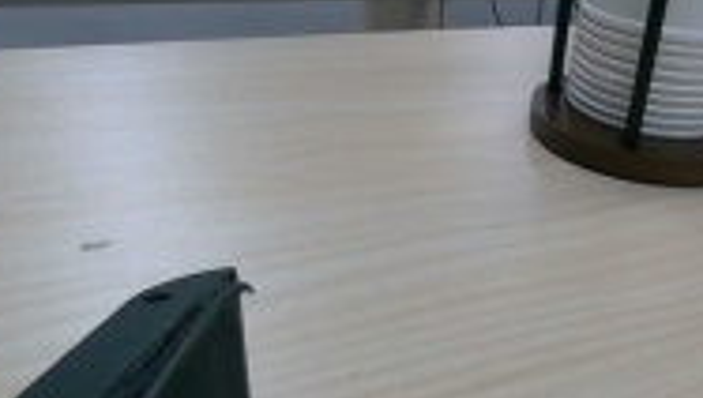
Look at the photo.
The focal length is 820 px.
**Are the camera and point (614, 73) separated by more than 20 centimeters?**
Yep.

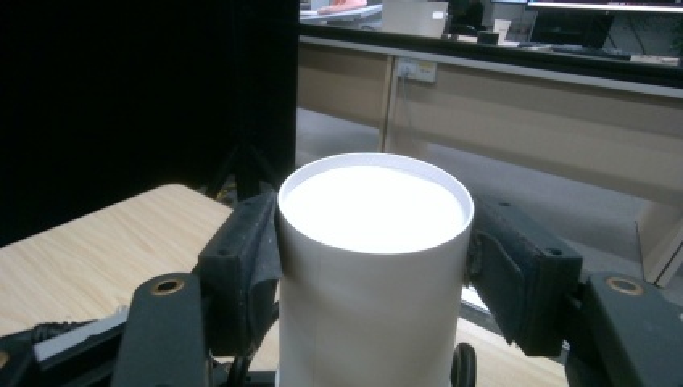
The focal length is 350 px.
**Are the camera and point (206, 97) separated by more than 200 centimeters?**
Nope.

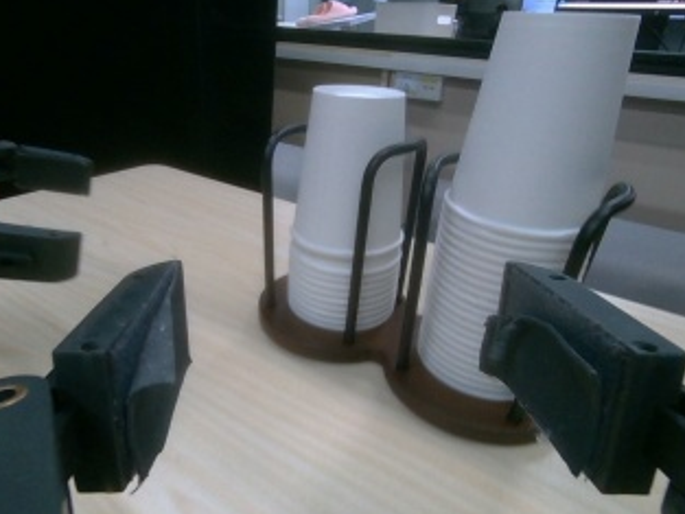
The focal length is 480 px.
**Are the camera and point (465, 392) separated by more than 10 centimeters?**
Yep.

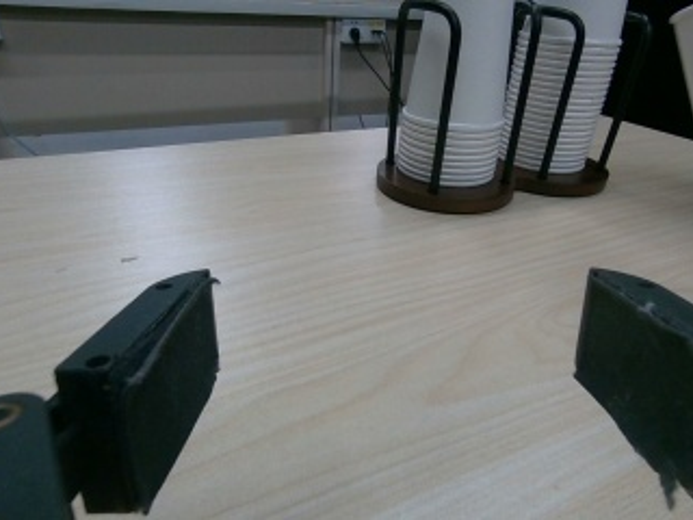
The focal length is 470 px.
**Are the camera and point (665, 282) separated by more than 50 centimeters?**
Nope.

